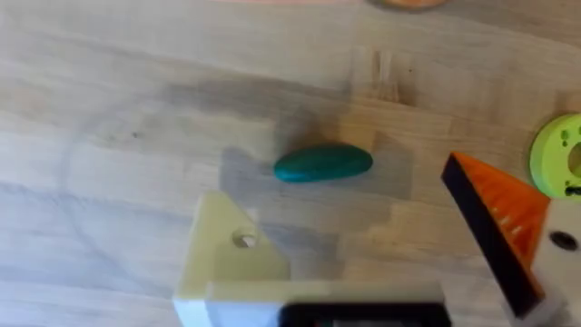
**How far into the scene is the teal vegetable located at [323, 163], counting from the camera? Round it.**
That's 0.29 metres.

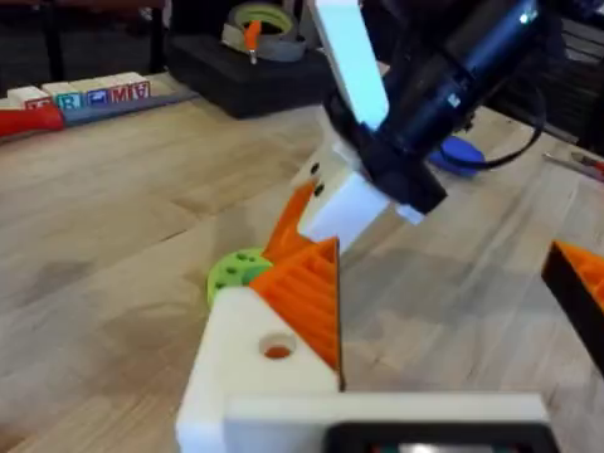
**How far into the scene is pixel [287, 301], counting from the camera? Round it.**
That's 0.13 metres.

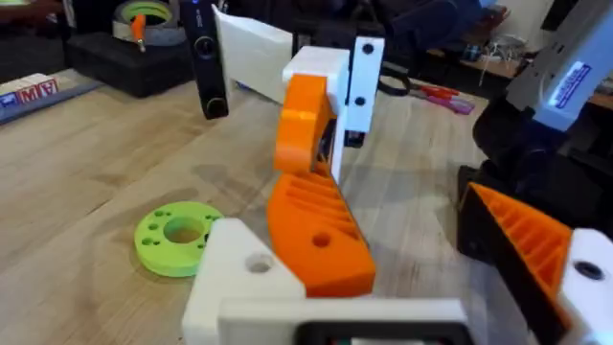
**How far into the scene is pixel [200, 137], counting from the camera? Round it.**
That's 0.52 metres.

